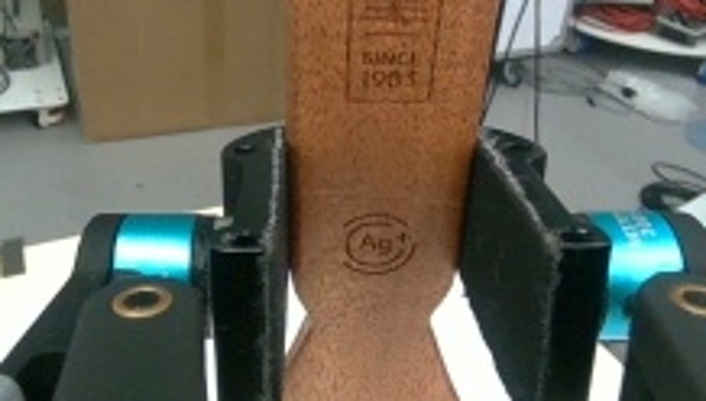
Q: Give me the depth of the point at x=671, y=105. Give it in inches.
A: I'd say 99.5 in.
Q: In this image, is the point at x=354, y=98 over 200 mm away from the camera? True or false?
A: False.
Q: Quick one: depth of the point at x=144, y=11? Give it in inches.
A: It's about 70.6 in away.
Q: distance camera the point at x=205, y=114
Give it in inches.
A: Approximately 80.1 in.
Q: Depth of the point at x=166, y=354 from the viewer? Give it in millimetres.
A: It's 60 mm away.
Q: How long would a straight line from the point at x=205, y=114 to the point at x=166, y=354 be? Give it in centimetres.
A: Best guess: 203.6 cm.
